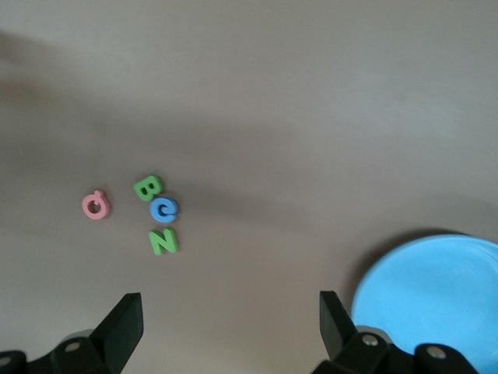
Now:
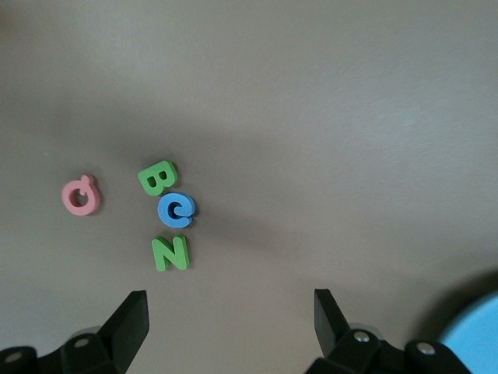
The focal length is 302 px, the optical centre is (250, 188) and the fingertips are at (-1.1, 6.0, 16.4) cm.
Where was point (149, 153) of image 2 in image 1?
[140, 170]
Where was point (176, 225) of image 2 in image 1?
[165, 221]
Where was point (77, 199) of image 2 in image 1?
[93, 208]
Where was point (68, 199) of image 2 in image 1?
[86, 209]
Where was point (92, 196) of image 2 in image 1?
[103, 205]
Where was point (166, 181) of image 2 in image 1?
[154, 190]
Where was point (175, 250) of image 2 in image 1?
[166, 239]
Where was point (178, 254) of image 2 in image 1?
[169, 241]
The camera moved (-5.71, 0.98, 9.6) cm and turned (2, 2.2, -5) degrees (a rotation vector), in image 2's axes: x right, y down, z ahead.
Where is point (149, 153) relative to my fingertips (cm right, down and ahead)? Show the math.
In image 1: (140, 170)
Lens distortion: small
Without the rotation = (140, 170) rotated by (-2, -2.2, 5) degrees = (128, 170)
Parallax in x = 128 - 149 = -21 px
Pixels from centre = 128 - 250 = -122 px
Depth = (focal length * move right - pixels from centre * move ahead) / parallax = (302 * (-5.71) - (-122) * 9.6) / (-21) = (-1724.42 - (-1171.2)) / (-21) = -553.22 / (-21) = 26.3 cm
Right of the camera = (x - centre x) * depth / focal length = (149 - 250) * 26.3 / 302 = -8.8 cm
Down from the camera = (y - centre y) * depth / focal length = (153 - 188) * 26.3 / 302 = -3.0 cm
Offset = (right, down, depth) - fingertips = (-8.8, -3.0, 26.3) - (-1.1, 6.0, 16.4) = (-7.7, -9.0, 9.9) cm
Between the fingers? no
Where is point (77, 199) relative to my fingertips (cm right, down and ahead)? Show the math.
In image 1: (93, 208)
Lens distortion: small
Without the rotation = (93, 208) rotated by (-2, -2.2, 5) degrees = (76, 205)
Parallax in y = 205 - 199 = 6 px, too small to triangulate
Depth ≈ 28.0 cm
Right of the camera ≈ -16.2 cm
Down from the camera ≈ 1.1 cm
Offset = (right, down, depth) - fingertips = (-16.2, 1.1, 28.0) - (-1.1, 6.0, 16.4) = (-15.1, -4.9, 11.6) cm
Between the fingers? no
